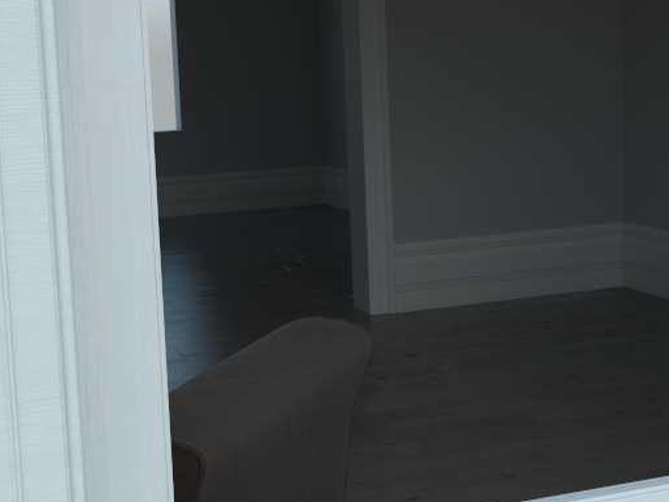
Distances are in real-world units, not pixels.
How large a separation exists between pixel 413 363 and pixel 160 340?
162 inches

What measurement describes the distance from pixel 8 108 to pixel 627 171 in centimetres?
601

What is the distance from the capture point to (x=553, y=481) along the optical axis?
144 inches

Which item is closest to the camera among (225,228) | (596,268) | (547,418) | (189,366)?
(547,418)

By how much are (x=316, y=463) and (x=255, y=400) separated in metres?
0.39

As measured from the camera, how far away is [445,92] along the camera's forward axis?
20.0 ft

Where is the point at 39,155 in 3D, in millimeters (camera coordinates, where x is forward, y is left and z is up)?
(812, 209, 68)

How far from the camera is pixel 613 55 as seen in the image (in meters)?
6.42

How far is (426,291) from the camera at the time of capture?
20.2 ft

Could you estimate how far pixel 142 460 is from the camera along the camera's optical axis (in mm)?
1027

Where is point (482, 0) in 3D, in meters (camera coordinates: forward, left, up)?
(6.09, -0.77, 1.31)

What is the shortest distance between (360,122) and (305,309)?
1060 millimetres

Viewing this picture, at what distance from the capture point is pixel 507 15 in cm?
616

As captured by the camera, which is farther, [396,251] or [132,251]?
[396,251]

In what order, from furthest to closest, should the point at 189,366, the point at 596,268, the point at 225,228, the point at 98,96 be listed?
the point at 225,228, the point at 596,268, the point at 189,366, the point at 98,96

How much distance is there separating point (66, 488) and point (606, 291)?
5859mm

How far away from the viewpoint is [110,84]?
971 mm

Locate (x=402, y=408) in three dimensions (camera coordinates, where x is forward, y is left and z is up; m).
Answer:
(4.46, -0.25, -0.59)

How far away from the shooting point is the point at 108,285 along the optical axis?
99cm

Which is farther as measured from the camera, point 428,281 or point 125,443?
point 428,281

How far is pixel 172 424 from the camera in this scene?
173cm

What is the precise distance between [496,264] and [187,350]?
5.93ft

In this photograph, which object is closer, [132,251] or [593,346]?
[132,251]
